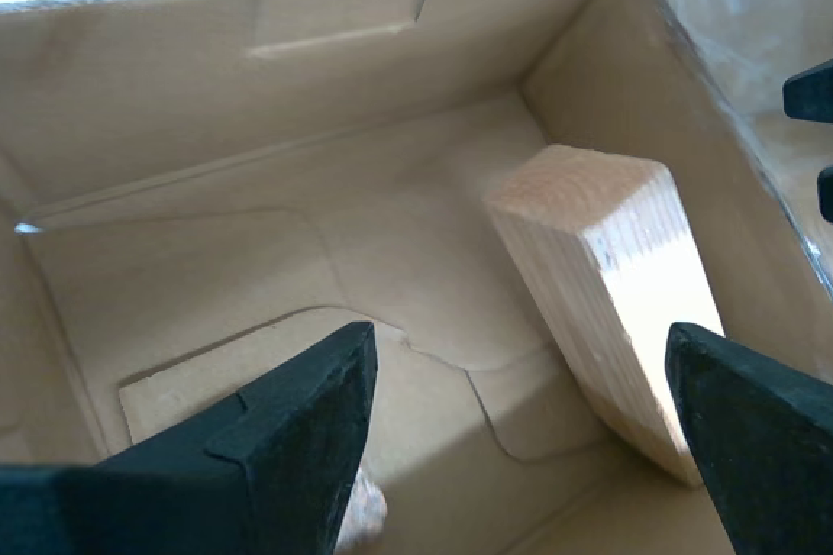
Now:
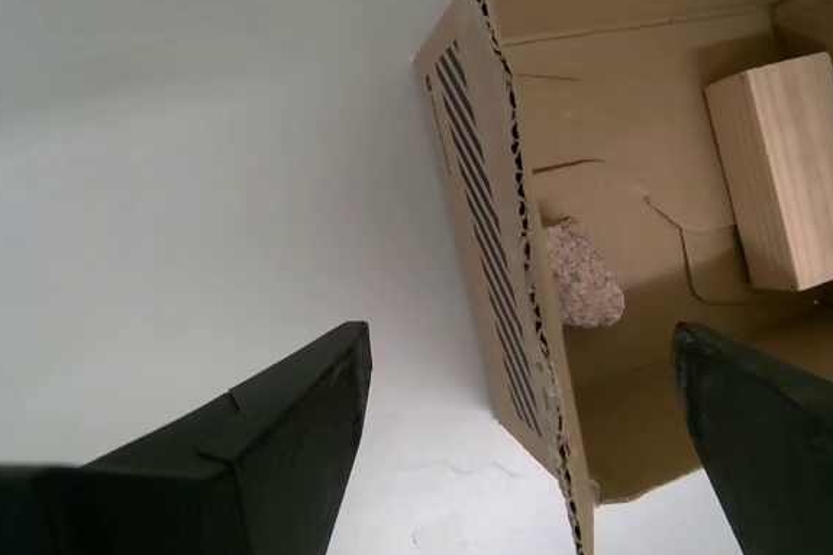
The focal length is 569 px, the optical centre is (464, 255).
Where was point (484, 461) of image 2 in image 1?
out of view
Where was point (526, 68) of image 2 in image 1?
[195, 209]
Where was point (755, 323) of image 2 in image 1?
[605, 473]
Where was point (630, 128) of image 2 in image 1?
[363, 255]
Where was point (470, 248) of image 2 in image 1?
hidden
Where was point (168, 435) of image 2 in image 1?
on the gripper
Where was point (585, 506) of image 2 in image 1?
out of view
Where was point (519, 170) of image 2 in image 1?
moved
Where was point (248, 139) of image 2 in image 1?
out of view
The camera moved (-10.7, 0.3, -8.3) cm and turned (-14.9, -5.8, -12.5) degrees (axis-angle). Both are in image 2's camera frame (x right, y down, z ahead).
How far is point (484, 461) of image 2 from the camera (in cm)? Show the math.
Same point in image 1: out of view, so can't triangulate
Estimated depth ≈ 31.4 cm
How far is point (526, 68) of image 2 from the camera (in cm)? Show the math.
Same point in image 1: (195, 209)
Lens distortion: small
Without the rotation = (195, 209) rotated by (14.9, 5.8, 12.5) degrees = (279, 5)
Shift in x = 279 − 526 = -247 px
Pixels from centre = 279 − 464 = -185 px
Depth = (focal length × move right − pixels from centre × move ahead) / shift = (569 × (-10.7) − (-185) × (-8.3)) / (-247) = (-6088.3 − 1535.5) / (-247) = -7623.8 / (-247) = 30.9 cm
